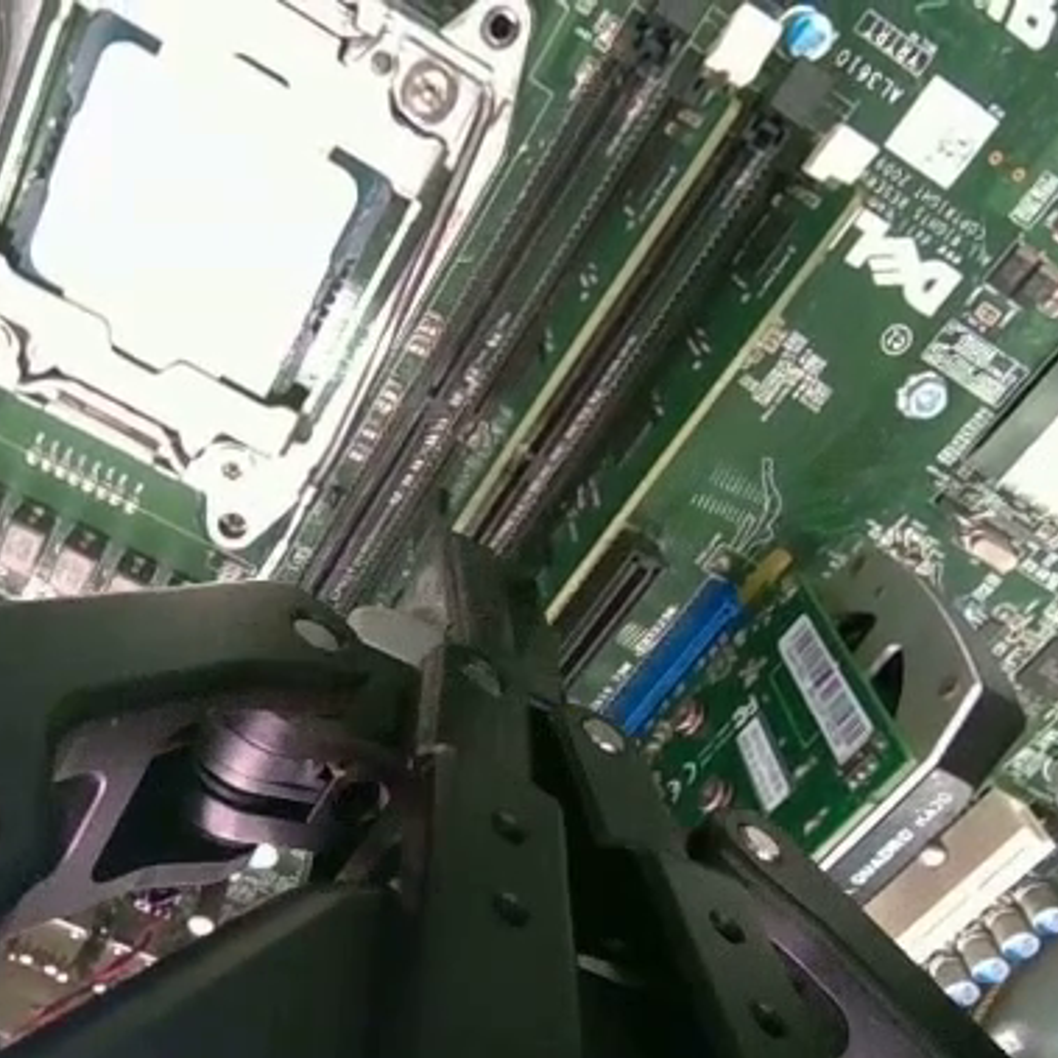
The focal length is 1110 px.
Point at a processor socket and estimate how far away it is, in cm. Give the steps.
Position in the image: (230, 194)
Opposite edges: (11, 84), (419, 298)
Apparent span = √((419 - 11)² + (298 - 84)²) = 461 px
Real span ≈ 7.0 cm
Distance = focal length × real span / apparent span = 1110 × 7.0 / 461 = 16.9 cm
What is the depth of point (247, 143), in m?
0.168
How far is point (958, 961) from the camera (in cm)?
25.6
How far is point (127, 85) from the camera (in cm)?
16.4
